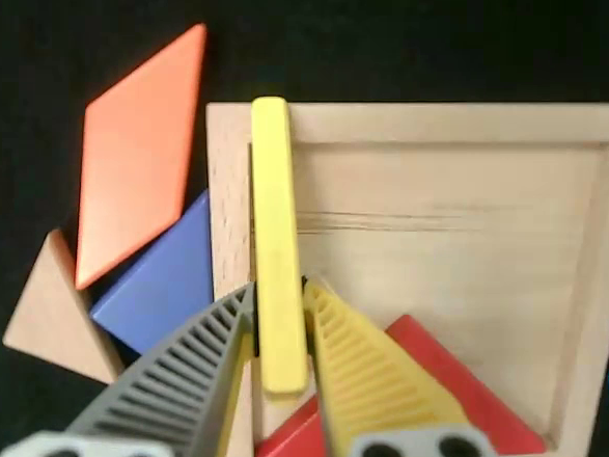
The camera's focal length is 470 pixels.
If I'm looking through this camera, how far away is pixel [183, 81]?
11.4cm

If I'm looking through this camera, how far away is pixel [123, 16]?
11.1cm

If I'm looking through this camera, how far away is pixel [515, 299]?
14.4cm

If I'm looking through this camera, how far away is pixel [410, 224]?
13.4cm

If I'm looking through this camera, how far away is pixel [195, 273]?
12.8cm

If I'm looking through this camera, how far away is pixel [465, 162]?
13.0cm

